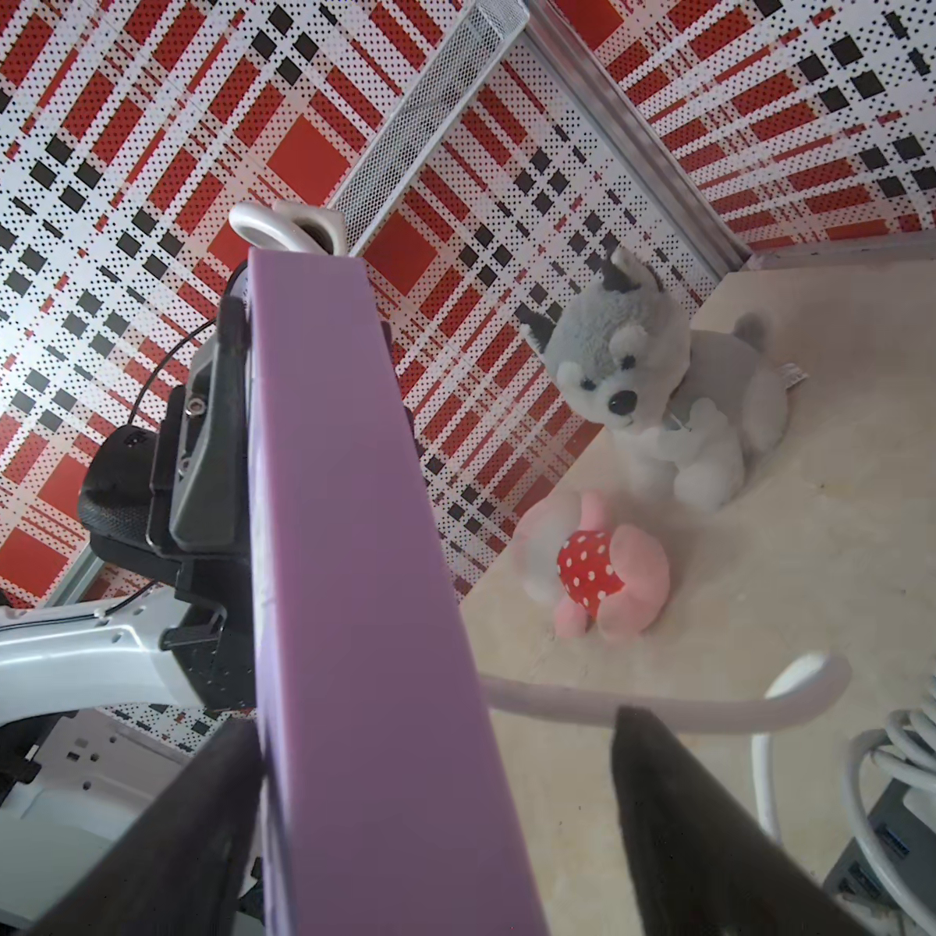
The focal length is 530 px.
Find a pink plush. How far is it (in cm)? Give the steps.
Pixel: (590, 563)
Edge pixels: (546, 498), (638, 634)
Size in pixels = sqrt((638 - 546)^2 + (634 - 498)^2) = 164 px
True size: about 15.2 cm
Depth = focal length * true size / size in pixels = 530 * 15.2 / 164 = 49.1 cm
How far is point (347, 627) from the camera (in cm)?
8.8
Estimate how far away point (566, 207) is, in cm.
68.4
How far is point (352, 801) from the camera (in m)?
0.073
